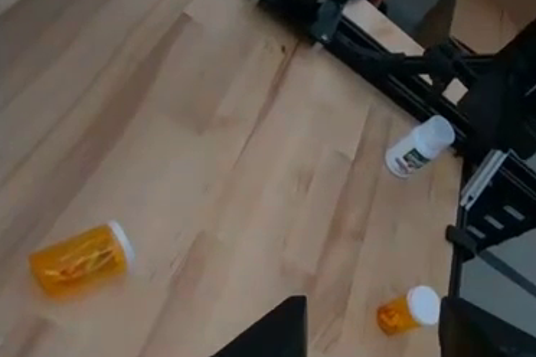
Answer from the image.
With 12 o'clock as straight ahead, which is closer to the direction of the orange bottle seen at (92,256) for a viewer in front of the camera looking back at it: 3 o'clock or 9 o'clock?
3 o'clock
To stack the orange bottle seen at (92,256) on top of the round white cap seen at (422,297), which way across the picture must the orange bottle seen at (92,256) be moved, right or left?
right
